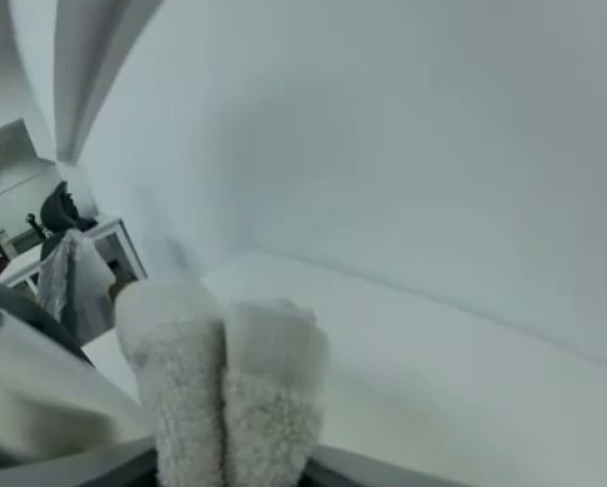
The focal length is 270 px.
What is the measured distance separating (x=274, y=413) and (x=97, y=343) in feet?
1.484

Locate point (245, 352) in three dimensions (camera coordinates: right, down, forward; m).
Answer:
(-0.016, 0.031, 0.073)

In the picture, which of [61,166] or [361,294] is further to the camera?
[61,166]

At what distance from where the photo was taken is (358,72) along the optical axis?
29.8 cm

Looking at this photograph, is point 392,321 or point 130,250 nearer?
point 392,321

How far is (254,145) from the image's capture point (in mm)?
465

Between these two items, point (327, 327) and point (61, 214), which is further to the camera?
point (61, 214)

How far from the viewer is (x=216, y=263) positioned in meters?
0.800

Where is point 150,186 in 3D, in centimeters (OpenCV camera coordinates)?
(-54.8, -22.8, 91.4)

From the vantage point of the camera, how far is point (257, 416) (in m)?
0.064

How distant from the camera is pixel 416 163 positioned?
1.001 feet

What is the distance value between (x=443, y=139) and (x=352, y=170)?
0.119m

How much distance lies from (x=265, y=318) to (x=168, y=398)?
37 millimetres

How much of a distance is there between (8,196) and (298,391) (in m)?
5.836

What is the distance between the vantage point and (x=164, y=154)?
2.336 feet

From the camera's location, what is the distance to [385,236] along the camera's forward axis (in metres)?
0.371

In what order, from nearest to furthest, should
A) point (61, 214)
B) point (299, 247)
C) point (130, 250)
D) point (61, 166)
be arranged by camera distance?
point (299, 247) < point (61, 214) < point (130, 250) < point (61, 166)

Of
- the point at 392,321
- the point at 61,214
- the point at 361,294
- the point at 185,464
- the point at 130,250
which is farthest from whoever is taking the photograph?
the point at 130,250

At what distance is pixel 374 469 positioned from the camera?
0.064 meters

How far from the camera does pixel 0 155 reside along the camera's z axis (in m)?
2.816

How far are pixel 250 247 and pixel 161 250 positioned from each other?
80.8 centimetres

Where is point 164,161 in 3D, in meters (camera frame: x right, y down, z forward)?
(-0.390, -0.255, 0.737)

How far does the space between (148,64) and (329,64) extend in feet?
1.685
